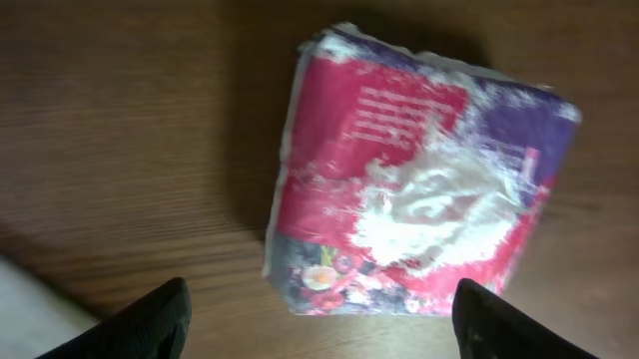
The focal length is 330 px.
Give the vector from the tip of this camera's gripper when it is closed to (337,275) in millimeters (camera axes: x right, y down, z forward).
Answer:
(9, 8, 46)

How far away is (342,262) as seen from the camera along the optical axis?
5.47 inches

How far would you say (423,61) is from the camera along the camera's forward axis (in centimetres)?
13.1

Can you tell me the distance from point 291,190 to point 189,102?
7.5 centimetres

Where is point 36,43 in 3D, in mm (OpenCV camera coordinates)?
(-122, -59, 140)

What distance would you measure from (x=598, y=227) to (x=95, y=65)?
365 millimetres

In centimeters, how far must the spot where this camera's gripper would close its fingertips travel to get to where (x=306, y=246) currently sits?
4.0

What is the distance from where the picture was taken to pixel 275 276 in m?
0.15

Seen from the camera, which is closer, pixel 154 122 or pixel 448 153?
pixel 448 153

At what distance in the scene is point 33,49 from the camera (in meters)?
0.14

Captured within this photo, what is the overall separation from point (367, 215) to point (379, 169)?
20mm

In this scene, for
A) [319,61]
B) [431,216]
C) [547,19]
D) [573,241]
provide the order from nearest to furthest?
[319,61] < [431,216] < [547,19] < [573,241]

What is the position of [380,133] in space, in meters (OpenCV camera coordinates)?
(0.025, -0.017, 0.125)

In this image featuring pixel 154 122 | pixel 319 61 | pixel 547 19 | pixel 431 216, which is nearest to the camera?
pixel 319 61

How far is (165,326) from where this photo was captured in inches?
3.31

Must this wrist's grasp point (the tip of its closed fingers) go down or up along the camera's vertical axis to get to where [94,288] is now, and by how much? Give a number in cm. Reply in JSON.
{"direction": "down", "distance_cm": 2.6}

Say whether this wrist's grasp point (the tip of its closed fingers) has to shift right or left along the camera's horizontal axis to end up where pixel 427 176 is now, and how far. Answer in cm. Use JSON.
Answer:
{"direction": "right", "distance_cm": 4.5}

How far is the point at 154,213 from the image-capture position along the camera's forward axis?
0.570 feet

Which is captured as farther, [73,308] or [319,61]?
[73,308]

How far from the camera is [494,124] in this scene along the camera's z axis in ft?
0.45

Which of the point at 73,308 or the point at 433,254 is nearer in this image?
the point at 433,254

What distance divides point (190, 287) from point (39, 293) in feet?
0.25

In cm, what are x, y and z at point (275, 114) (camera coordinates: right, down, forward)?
(-2.2, -3.4, 17.4)

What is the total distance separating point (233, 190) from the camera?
180mm

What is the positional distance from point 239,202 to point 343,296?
78 mm

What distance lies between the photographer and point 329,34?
4.69 inches

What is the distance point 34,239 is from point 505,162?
23.2cm
